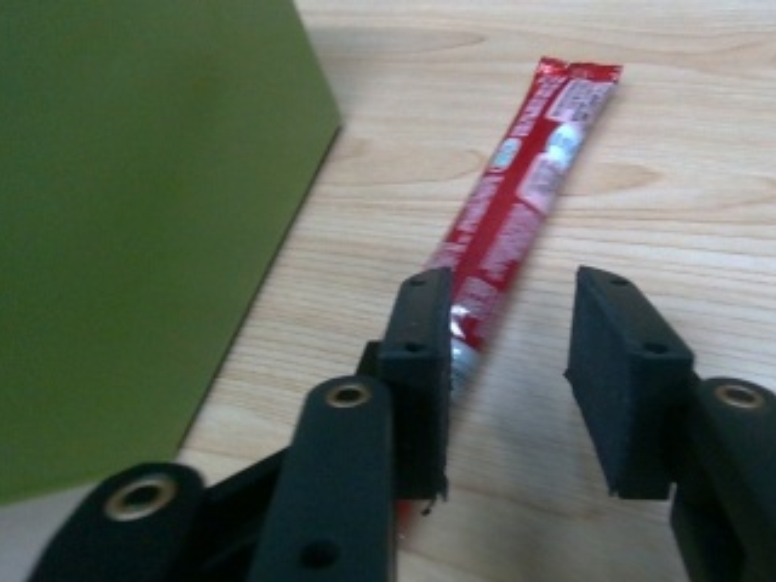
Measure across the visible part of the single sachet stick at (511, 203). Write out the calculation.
Actual span ≈ 2.1 cm
Endpoints: (476, 185), (543, 219)
Span in pixels = √((543 − 476)² + (219 − 185)²) = 75 px
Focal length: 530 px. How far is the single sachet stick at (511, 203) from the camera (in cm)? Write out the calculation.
Distance from the camera = focal length × actual span / span in pixels = 530 × 2.1 / 75 = 14.8 cm
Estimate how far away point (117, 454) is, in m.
0.108
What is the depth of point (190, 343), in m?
0.124
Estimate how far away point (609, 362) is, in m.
0.082
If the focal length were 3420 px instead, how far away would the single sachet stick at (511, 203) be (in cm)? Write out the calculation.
Distance from the camera = focal length × actual span / span in pixels = 3420 × 2.1 / 75 = 95.8 cm
